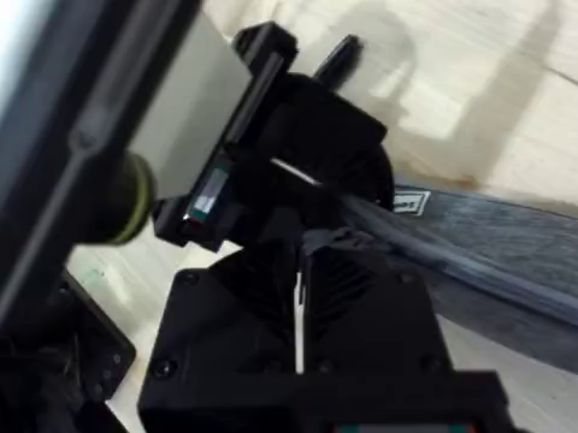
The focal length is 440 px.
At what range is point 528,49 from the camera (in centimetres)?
28.2

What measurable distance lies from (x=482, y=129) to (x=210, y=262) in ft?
0.794

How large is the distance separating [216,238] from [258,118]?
60 mm

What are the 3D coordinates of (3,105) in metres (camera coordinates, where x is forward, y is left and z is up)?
(0.066, 0.043, 0.017)

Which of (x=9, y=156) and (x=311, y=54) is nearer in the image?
(x=9, y=156)

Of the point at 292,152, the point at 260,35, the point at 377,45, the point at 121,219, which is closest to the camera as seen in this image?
the point at 121,219

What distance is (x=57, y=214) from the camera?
0.244 ft

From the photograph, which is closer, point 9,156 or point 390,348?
point 9,156

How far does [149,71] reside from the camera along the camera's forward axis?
7.4cm

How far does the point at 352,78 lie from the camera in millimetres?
332

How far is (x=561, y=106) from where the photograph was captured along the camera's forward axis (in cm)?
27.3

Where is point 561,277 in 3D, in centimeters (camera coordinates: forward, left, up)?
(19.8, -12.4, -2.8)

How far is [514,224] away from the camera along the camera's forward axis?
0.238 m

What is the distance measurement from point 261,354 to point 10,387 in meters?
0.370

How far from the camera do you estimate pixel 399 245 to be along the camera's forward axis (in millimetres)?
224

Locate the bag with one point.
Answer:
(554, 271)

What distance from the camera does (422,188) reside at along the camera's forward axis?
0.918 ft
